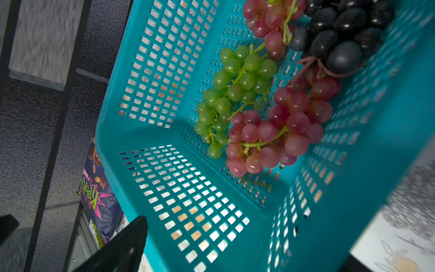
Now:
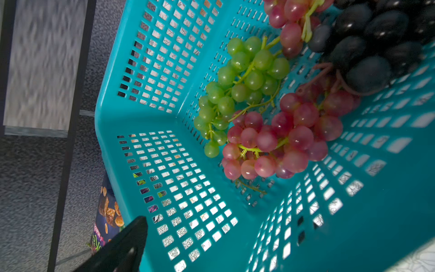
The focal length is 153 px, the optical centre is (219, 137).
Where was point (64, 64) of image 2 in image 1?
[66, 24]
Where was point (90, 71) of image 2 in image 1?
[89, 34]
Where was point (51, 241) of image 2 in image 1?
[42, 185]
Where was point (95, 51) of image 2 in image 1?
[94, 17]
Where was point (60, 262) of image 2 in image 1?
[49, 208]
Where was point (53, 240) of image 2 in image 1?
[44, 185]
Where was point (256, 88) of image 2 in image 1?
moved
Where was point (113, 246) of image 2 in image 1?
on the gripper
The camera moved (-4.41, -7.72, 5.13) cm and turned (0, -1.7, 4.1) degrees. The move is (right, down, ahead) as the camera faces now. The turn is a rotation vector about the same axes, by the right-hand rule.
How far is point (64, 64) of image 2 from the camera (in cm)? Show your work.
Same point in image 1: (66, 24)
Lens distortion: small, but non-square pixels can throw off triangulation
Depth ~ 30.2 cm
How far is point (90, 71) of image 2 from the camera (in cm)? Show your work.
Same point in image 1: (89, 34)
Lens distortion: small, but non-square pixels can throw off triangulation
Depth ~ 33.0 cm
